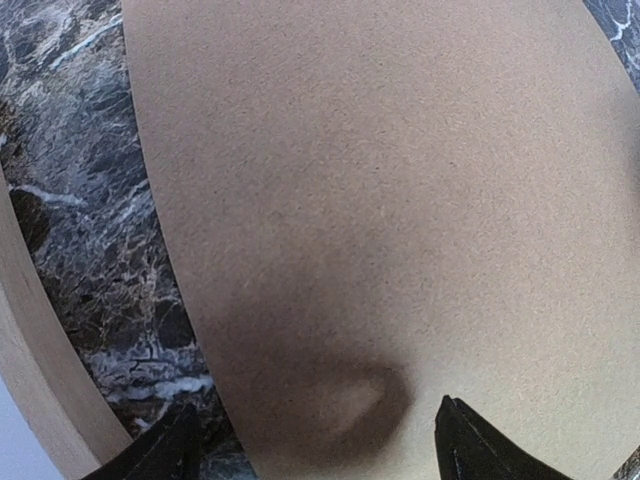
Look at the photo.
I need to move sideways to line up with the plain pale sheet seen at x=394, y=184, and the move is 0.026m right.
Moving straight along its axis, the tool tip reaches the level of the plain pale sheet seen at x=394, y=184 after 0.053m.
To face the plain pale sheet seen at x=394, y=184 head-on, the arm should shift in its camera frame up.
